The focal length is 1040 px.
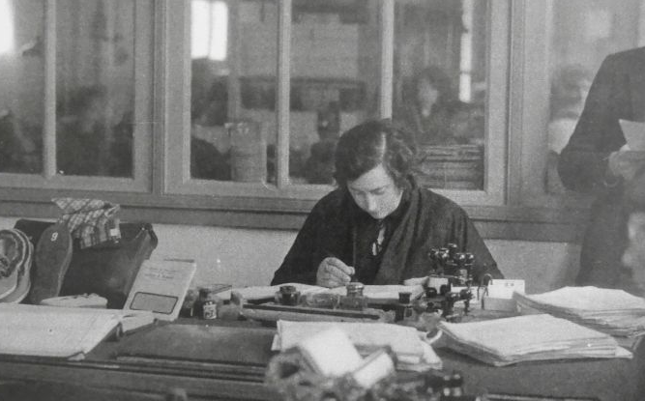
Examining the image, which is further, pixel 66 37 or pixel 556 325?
pixel 66 37

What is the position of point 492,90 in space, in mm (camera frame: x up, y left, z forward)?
(298, -461, 2843)

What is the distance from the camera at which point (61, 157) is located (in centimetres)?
294

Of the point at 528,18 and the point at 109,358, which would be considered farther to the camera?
the point at 528,18

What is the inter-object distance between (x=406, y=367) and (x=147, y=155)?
4.63 feet

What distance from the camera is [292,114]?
2.96 m

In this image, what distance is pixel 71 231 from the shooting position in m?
2.50

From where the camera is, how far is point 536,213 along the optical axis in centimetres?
278

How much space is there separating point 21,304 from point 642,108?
1523 mm

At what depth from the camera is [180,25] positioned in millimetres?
2975

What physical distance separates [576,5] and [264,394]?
1527 mm

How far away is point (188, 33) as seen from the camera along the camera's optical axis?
9.77 ft

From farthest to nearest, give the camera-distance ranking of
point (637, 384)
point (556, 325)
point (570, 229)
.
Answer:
1. point (570, 229)
2. point (556, 325)
3. point (637, 384)

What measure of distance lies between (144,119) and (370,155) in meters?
0.66

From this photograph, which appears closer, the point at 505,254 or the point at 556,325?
the point at 556,325

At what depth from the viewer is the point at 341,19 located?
117 inches

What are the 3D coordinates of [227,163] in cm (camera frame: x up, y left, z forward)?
(10, 27, 294)

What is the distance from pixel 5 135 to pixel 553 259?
1556 millimetres

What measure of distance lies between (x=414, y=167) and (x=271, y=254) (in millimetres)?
471

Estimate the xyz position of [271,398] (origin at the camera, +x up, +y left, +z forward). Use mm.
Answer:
(-350, 90, 1816)

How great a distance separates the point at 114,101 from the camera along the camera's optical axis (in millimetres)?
3007

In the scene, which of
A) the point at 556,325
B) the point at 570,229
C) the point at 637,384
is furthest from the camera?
the point at 570,229

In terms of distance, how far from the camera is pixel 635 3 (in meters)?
2.68
